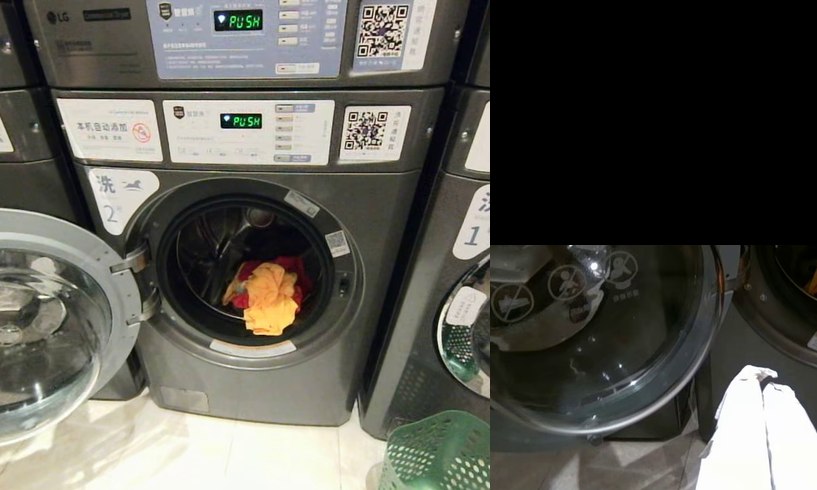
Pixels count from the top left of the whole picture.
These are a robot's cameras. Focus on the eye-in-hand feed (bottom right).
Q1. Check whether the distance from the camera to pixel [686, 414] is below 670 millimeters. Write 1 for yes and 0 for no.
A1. 0

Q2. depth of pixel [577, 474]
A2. The z-distance from the camera to pixel [577, 474] is 1069 millimeters.

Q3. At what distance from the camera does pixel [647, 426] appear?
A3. Judging by eye, pixel [647, 426] is 1085 millimeters from the camera.

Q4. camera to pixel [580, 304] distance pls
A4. The estimated depth of pixel [580, 304] from the camera is 603 millimeters.

